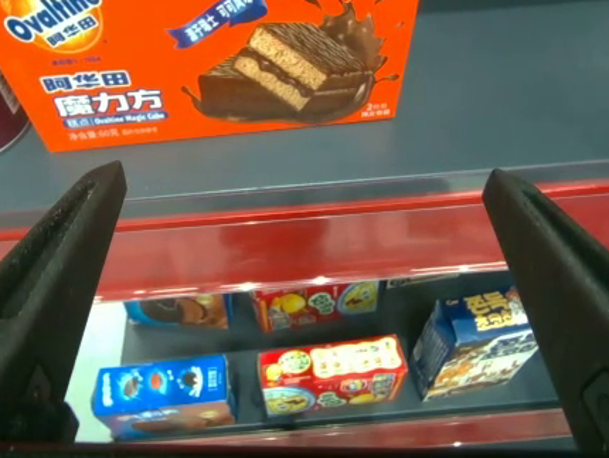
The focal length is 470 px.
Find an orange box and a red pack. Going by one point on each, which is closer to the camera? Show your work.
Orange box: pixel (164, 44), depth ≈ 18.3 cm
Red pack: pixel (332, 375), depth ≈ 45.2 cm
Depths: 18.3 < 45.2
Answer: orange box
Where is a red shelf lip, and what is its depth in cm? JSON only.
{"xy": [602, 187], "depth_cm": 19.6}
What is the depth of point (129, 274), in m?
0.21
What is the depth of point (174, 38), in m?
0.18
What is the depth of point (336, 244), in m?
0.20
